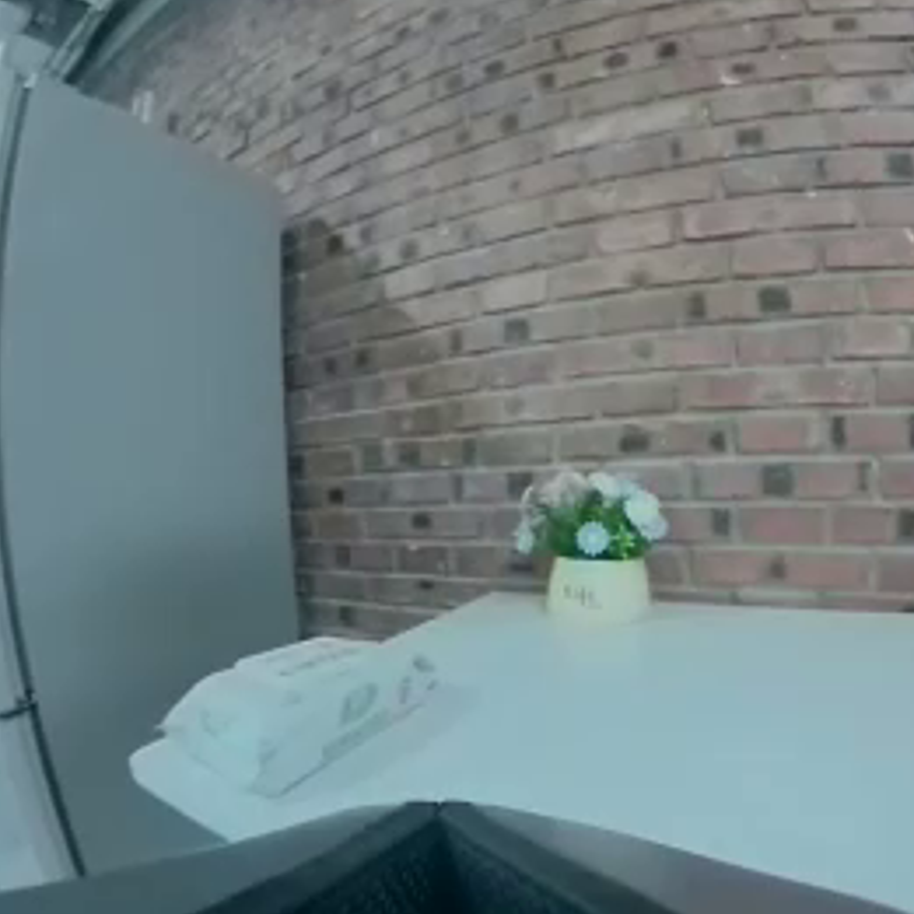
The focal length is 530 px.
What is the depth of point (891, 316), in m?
0.515
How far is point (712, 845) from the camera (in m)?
0.225
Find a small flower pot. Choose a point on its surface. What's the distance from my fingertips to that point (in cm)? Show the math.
Where the fingertips would meet: pixel (432, 782), depth ≈ 10.7 cm
Small flower pot: pixel (583, 590), depth ≈ 60.2 cm
Ahead = object depth - fingertip depth = 60.2 - 10.7 = 49.5 cm
Right of the fingertips ≈ 14.4 cm
Down from the fingertips ≈ 1.2 cm
Total distance = √(ahead² + right² + down²) = √(49.5² + 14.4² + 1.2²) = 51.6 cm
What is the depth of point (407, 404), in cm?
83.5
